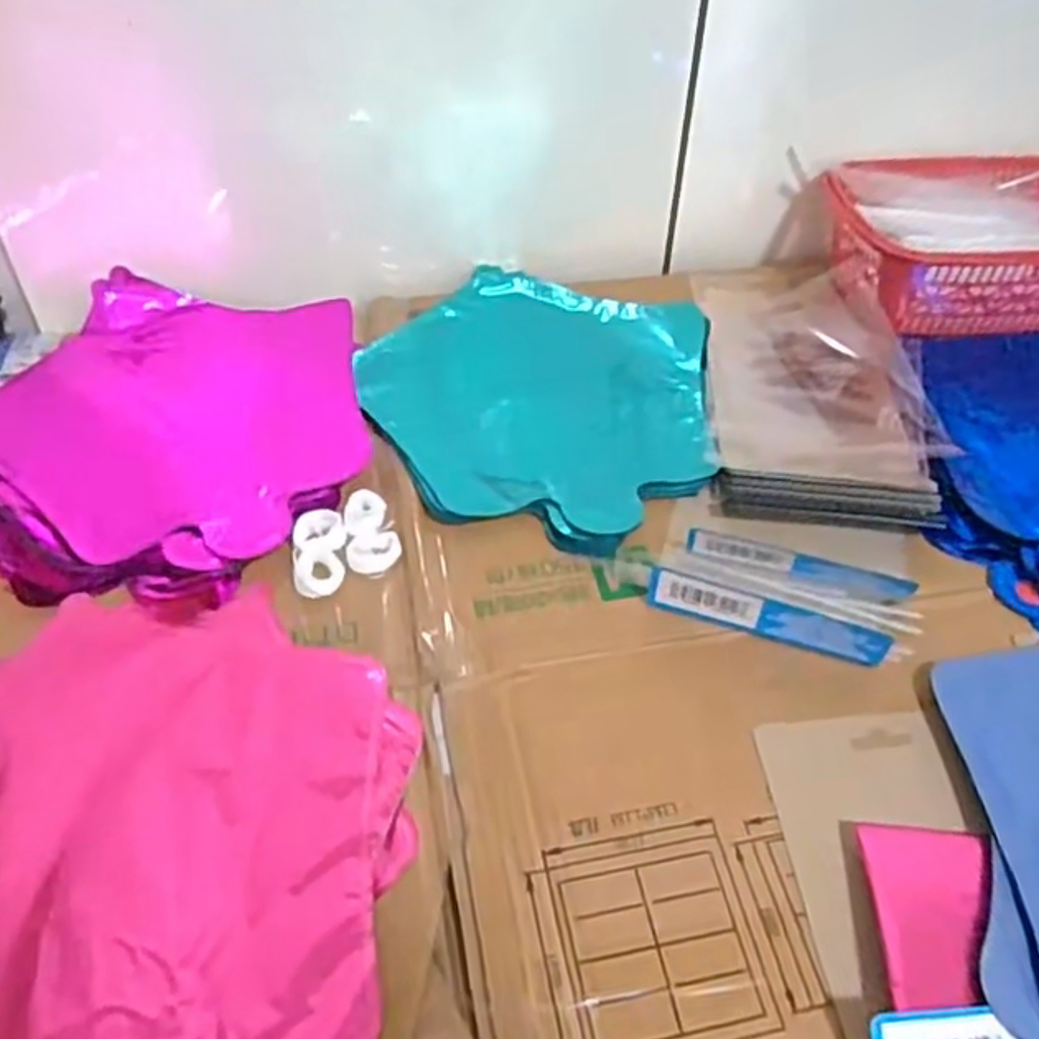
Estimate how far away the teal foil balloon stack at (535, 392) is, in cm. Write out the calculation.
Endpoints: (362, 410), (708, 410)
Physical size ≈ 21.4 cm
Size in pixels = 708 - 362 = 346 px
Focal length ≈ 930 px
Depth = focal length · physical size / size in pixels = 930 · 21.4 / 346 = 57.5 cm
